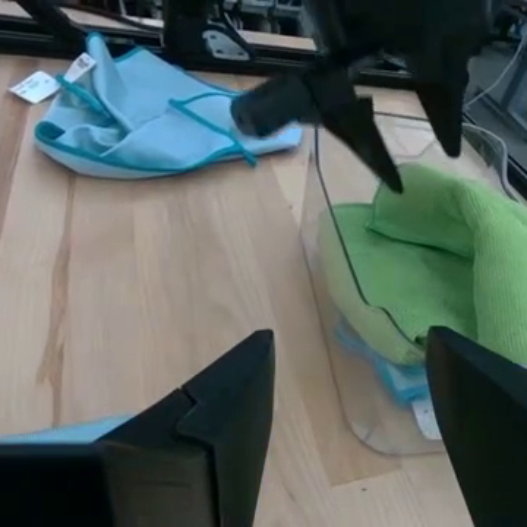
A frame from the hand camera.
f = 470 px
[request] Please state the horizontal and vertical adjustment that aligns the gripper's axis with the light blue towel at (136, 123).
(A) 18 centimeters left / 2 centimeters down
(B) 18 centimeters right / 2 centimeters up
(C) 18 centimeters left / 2 centimeters up
(D) 18 centimeters right / 2 centimeters down
[reply] C
[request] distance from fingertips to the green cloth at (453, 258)?
(A) 26 centimeters
(B) 47 centimeters
(C) 8 centimeters
(D) 14 centimeters
[reply] A
[request] 20 centimeters forward along the gripper axis — would that still leave it short of the light blue towel at (136, 123)?
(A) Yes
(B) No
[reply] A
